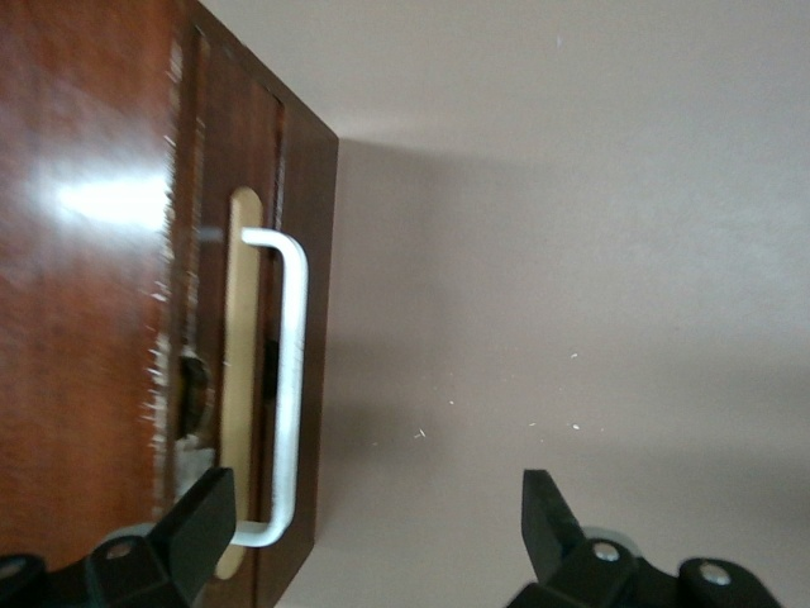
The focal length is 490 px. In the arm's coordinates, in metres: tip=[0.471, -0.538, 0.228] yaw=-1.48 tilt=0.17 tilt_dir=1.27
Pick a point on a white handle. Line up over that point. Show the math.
White handle: at (251, 532)
Where the gripper would land: (441, 379)
Error right in the image ≈ -0.085 m
Error up in the image ≈ -0.053 m
Image right, in the arm's axes = (cos(yaw), sin(yaw)) = (cos(-1.48), sin(-1.48)) = (0.091, -0.996)
Image up, in the arm's axes = (-sin(yaw), cos(yaw)) = (0.996, 0.091)
Move = error right * image right + error up * image up = -0.085 * (0.091, -0.996) + (-0.053) * (0.996, 0.091) = (-0.061, 0.080) m
Goal = tip + move = (0.471, -0.538) + (-0.061, 0.080) = (0.410, -0.458) m
Distance to move = sqrt((-0.061)^2 + 0.080^2) = 0.101 m
Lined up already (within 0.02 m)? 0.101 >= 0.02, so no
